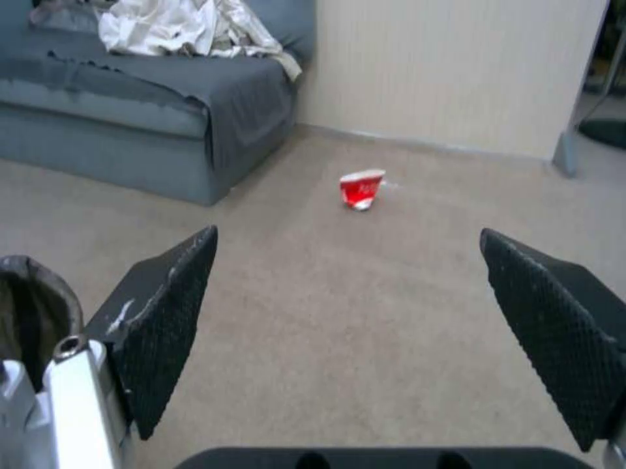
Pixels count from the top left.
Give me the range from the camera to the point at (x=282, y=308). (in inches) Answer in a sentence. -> Looking through the camera, the point at (x=282, y=308) is about 26.6 inches away.
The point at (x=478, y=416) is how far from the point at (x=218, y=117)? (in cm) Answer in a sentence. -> The distance from the point at (x=218, y=117) to the point at (x=478, y=416) is 76.6 centimetres.
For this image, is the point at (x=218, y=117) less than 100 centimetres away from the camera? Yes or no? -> Yes.
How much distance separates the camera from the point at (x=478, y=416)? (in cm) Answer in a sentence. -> The point at (x=478, y=416) lies at roughly 52.6 centimetres from the camera.
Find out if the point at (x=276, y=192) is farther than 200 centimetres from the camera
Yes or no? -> No.
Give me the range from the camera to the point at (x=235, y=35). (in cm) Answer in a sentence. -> The point at (x=235, y=35) has a depth from the camera of 115.9 centimetres.
